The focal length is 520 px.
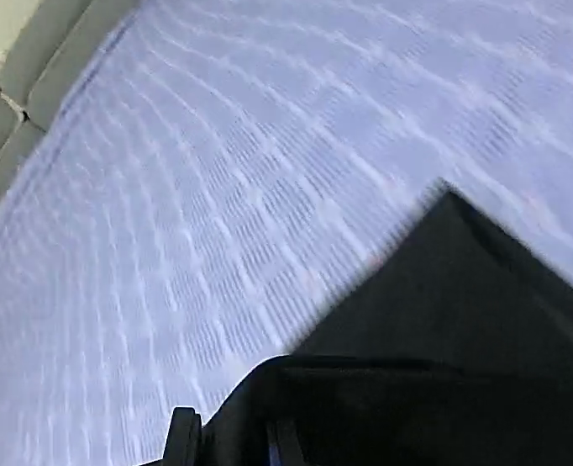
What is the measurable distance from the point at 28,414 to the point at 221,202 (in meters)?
0.521

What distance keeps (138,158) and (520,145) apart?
0.755 m

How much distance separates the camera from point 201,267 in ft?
1.773

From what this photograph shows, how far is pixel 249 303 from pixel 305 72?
29.7 cm

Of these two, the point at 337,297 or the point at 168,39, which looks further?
the point at 168,39

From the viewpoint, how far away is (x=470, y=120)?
1.180 feet

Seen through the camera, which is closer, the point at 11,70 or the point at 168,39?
the point at 168,39

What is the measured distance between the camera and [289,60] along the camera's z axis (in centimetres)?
64.6

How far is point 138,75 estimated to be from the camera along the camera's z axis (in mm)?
1234

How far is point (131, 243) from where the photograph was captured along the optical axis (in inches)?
29.05

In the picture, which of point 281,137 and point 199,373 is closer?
point 199,373

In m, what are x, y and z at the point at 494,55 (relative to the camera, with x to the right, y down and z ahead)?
(0.167, -0.142, 0.371)

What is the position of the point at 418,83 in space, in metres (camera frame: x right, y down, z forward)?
(0.115, -0.129, 0.424)

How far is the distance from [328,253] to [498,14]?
253 mm

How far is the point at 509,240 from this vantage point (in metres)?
0.284

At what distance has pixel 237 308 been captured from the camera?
0.454m

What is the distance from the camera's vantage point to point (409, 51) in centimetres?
45.7

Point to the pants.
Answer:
(474,378)
